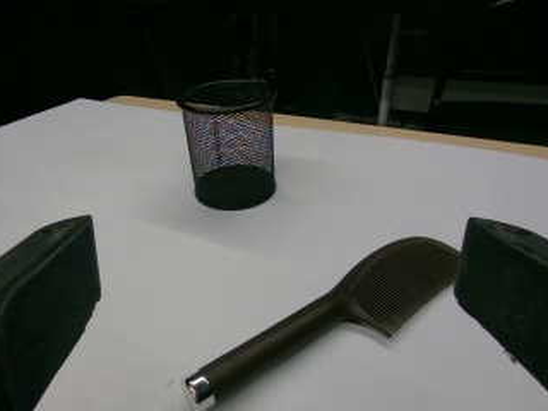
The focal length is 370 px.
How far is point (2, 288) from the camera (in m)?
0.058
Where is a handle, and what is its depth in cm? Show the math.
Position in the image: (238, 365)
Edge pixels: (255, 337), (272, 365)
Apparent size = √((272 - 255)² + (365 - 337)²) = 33 px
True size ≈ 1.7 cm
Distance from the camera = focal length · true size / apparent size = 370 · 1.7 / 33 = 19.1 cm
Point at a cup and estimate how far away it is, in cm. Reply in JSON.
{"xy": [233, 127], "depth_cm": 30.6}
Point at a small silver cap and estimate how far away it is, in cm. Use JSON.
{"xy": [196, 387], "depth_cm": 18.2}
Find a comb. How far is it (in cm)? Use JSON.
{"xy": [403, 274], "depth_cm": 25.6}
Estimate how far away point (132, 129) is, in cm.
54.8
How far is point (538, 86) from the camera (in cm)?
135.0
